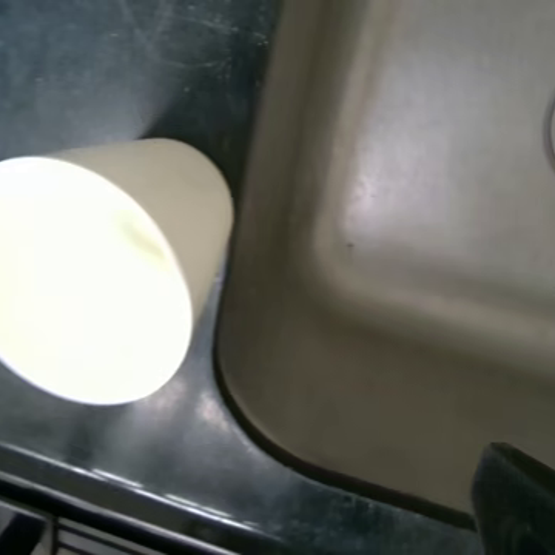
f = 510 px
Query: How much do I need to move up or down, in my own frame, to center the gripper on the cream cup located at (x=85, y=270)?
Result: 1.4 cm up
Query: how far ahead of the gripper tips is the cream cup located at (x=85, y=270) along its axis
Result: 5.2 cm
Query: side-to-side offset of the cream cup located at (x=85, y=270) from fingertips
Result: 4.0 cm left
